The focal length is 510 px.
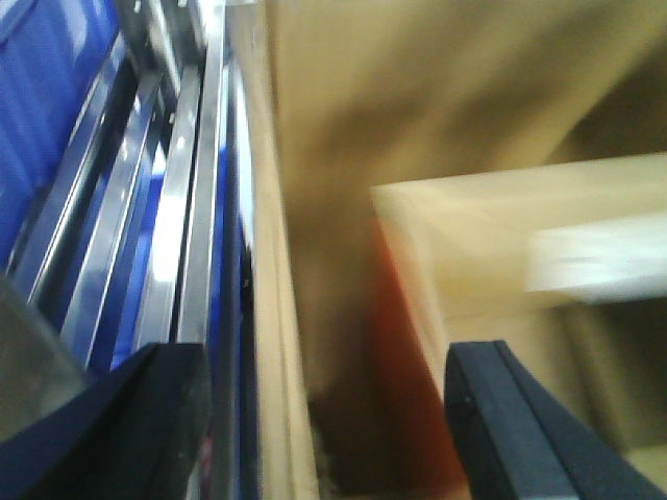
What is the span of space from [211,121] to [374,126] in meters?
0.38

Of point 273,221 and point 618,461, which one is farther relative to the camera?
point 273,221

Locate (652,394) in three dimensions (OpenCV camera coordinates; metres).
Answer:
(0.234, 0.118, 0.365)

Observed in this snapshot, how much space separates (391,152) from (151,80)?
499 millimetres

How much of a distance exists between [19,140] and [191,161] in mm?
176

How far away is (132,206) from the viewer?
558 mm

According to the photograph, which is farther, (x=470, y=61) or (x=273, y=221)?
(x=470, y=61)

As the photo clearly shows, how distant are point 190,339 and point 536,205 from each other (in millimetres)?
280

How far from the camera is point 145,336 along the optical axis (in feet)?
1.40

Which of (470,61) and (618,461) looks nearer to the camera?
(618,461)

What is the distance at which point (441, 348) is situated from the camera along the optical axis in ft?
0.74

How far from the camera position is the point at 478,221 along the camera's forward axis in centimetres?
26.1

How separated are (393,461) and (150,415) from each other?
0.30 m

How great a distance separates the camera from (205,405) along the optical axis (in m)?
0.11

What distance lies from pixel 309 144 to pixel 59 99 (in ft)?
1.32

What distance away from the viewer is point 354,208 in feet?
1.35

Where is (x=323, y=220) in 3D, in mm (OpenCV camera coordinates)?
(2, -6, 417)

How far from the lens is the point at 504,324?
1.234ft

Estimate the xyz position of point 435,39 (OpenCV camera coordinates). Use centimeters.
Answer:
(7.1, -11.8, 32.4)

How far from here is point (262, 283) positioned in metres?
0.17

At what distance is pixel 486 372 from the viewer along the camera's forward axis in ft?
0.32

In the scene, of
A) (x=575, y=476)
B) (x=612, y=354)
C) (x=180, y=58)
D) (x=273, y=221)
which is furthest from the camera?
(x=180, y=58)

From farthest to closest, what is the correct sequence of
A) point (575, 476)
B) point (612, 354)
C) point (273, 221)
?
point (612, 354) > point (273, 221) > point (575, 476)
